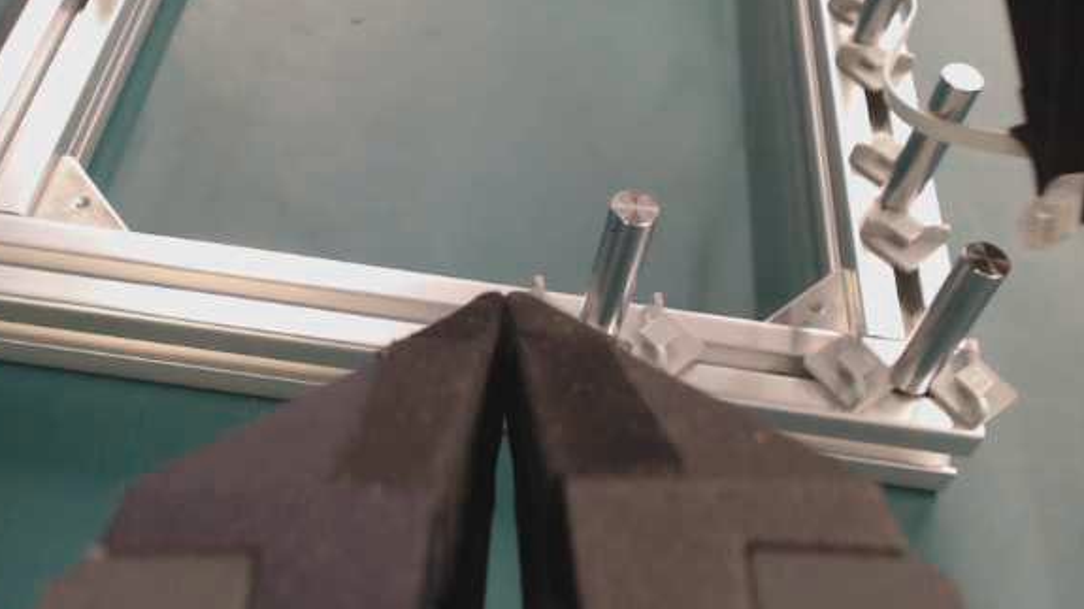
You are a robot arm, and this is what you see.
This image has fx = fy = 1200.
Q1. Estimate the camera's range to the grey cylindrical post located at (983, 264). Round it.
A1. roughly 29 cm

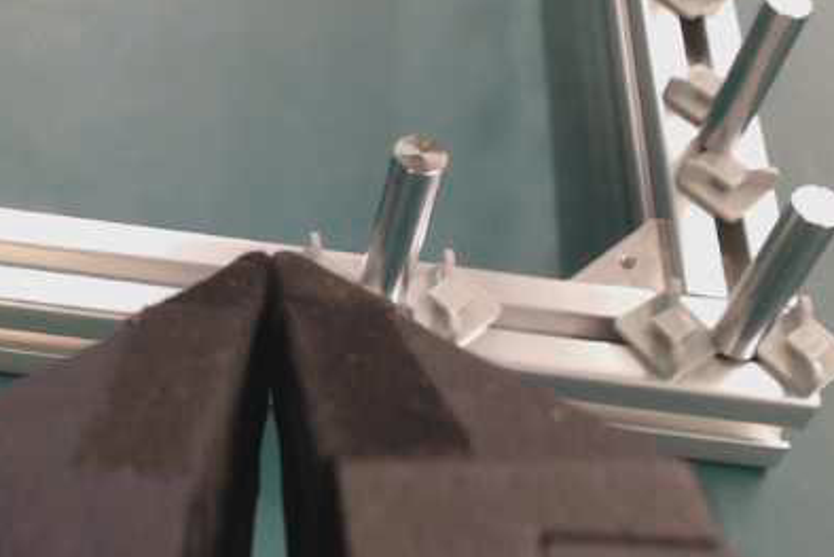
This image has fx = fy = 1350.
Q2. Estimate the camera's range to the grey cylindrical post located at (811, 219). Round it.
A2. roughly 29 cm

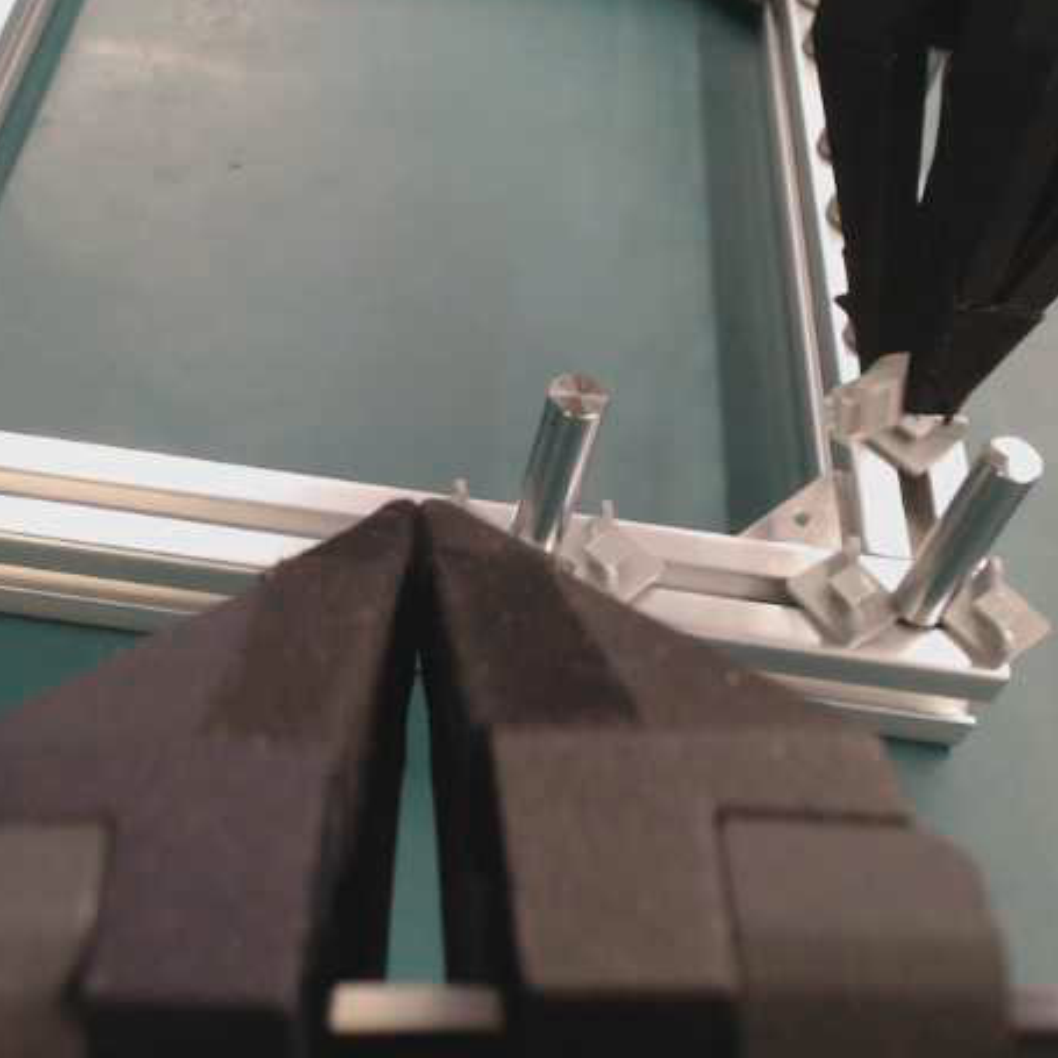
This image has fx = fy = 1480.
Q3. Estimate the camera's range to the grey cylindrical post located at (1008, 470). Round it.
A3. roughly 29 cm

